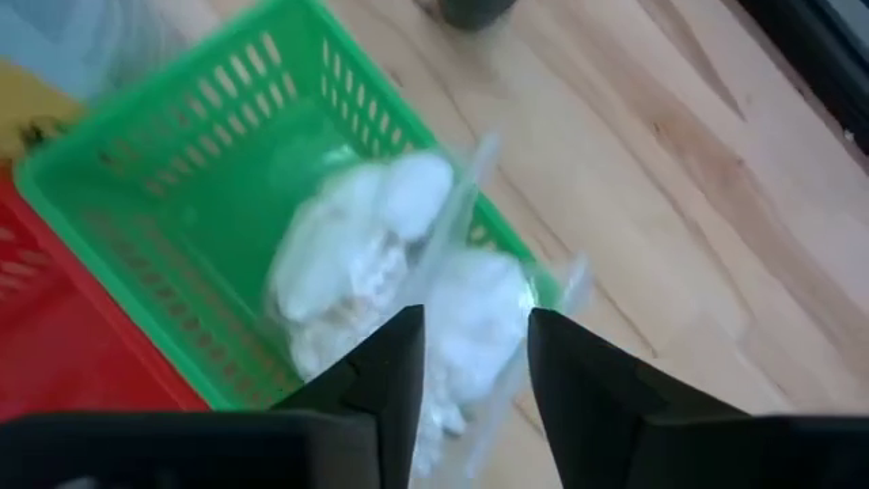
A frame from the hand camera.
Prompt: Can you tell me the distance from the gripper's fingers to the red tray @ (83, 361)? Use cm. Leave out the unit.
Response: 17.7

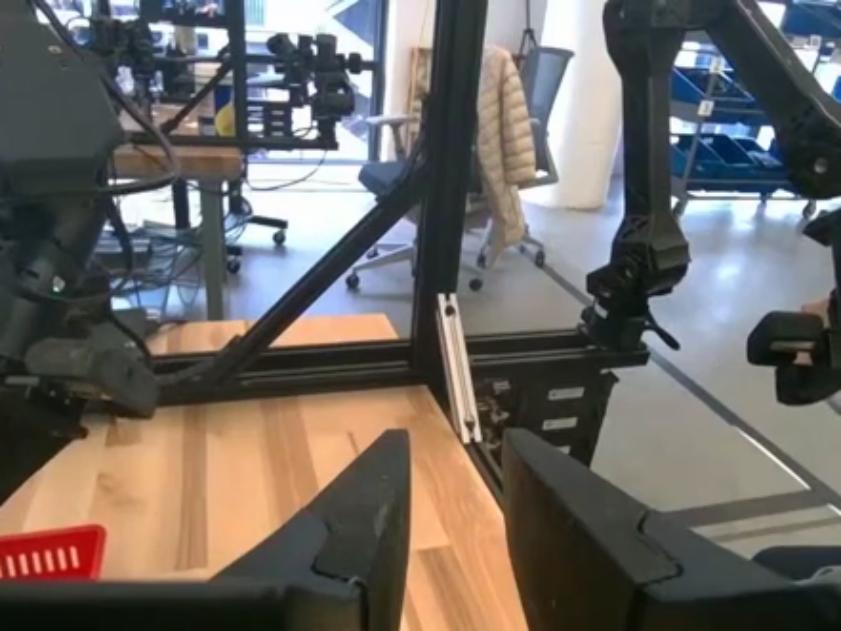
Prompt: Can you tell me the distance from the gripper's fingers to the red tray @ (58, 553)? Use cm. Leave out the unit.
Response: 36.6

